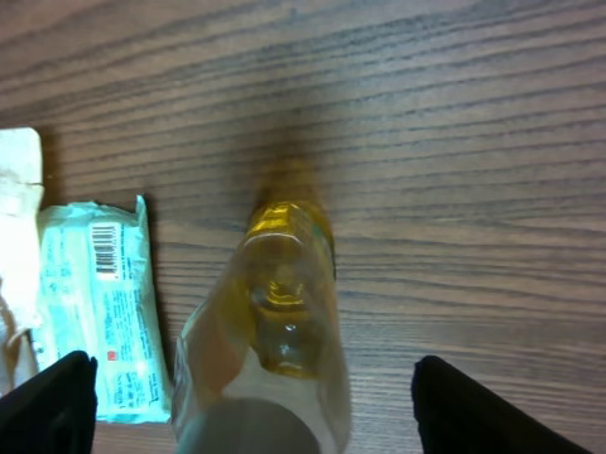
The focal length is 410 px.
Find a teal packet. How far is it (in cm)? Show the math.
Position in the image: (96, 290)
Opposite edges: (79, 203), (109, 421)
Size in the image = √((109 − 79)² + (421 − 203)²) = 220 px
Physical size ≈ 12.2 cm
Depth = focal length × physical size / size in the image = 410 × 12.2 / 220 = 22.7 cm
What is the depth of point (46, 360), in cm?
22.5
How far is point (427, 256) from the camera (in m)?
0.210
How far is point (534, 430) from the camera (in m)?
0.061
